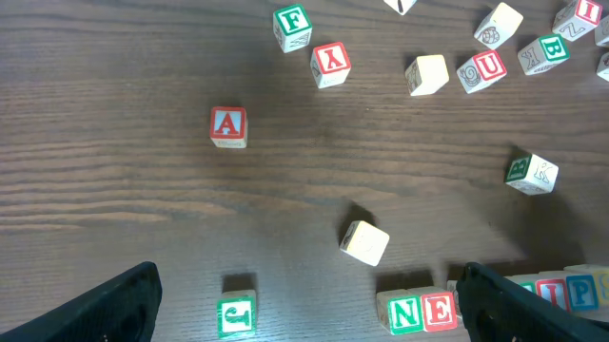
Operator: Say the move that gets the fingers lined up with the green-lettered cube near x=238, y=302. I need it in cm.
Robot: 5.5 cm to the left, then 13.3 cm down
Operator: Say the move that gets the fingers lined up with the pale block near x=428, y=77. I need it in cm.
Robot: 12.2 cm to the right, then 2.1 cm up
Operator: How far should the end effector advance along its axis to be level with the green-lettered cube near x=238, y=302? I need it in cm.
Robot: roughly 10.6 cm
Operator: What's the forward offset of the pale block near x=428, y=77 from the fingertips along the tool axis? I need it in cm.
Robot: roughly 24.7 cm
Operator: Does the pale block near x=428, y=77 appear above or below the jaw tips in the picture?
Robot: above
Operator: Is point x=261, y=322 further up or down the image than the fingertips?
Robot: down
